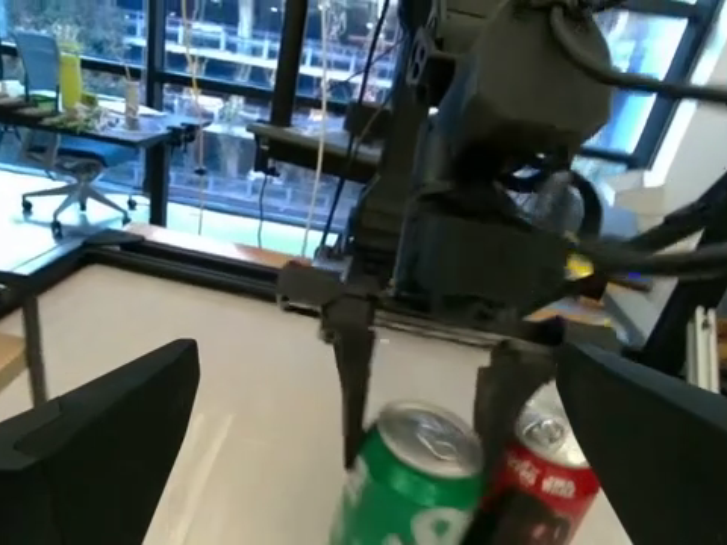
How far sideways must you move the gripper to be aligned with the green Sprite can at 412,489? Right: 3.3 cm.
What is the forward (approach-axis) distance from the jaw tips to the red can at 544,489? 10.5 cm.
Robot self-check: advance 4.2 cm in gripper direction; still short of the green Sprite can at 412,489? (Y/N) Y.
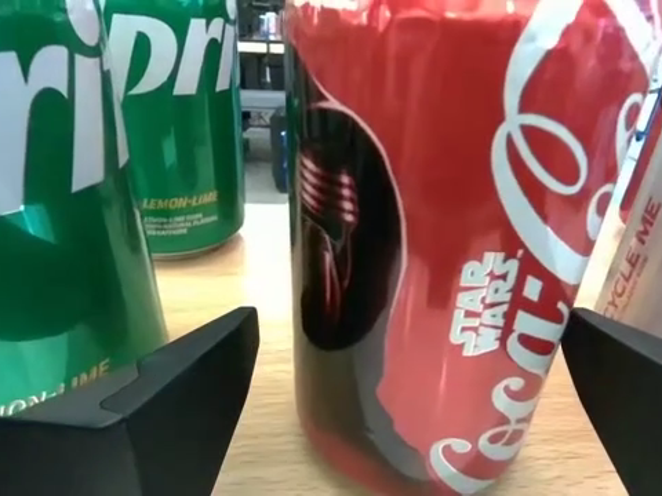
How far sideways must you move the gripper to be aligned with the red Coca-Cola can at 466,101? Right: 0.5 cm.
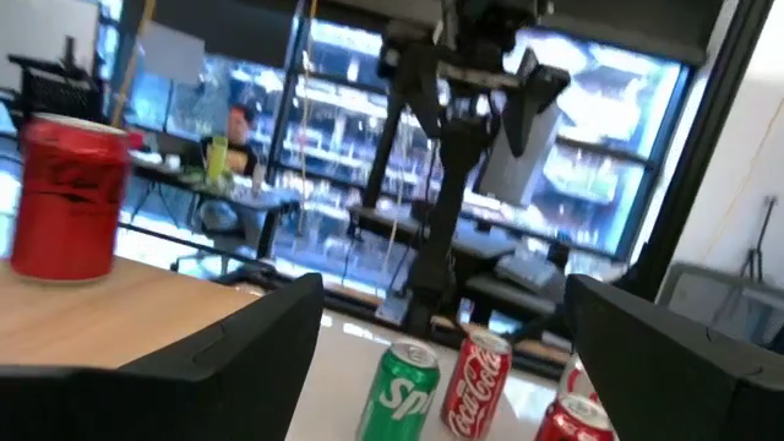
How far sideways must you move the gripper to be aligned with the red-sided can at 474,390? Right: 8.3 cm.
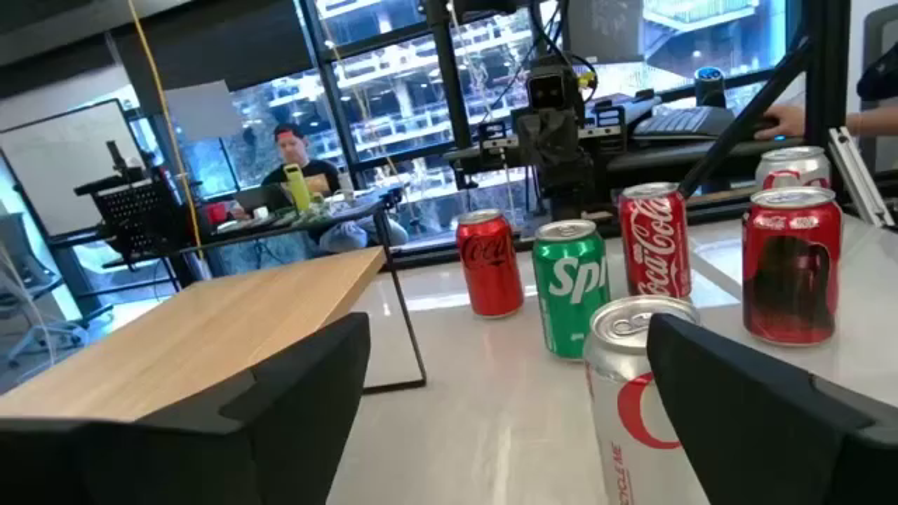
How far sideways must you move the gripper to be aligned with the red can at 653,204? Right: 18.6 cm.
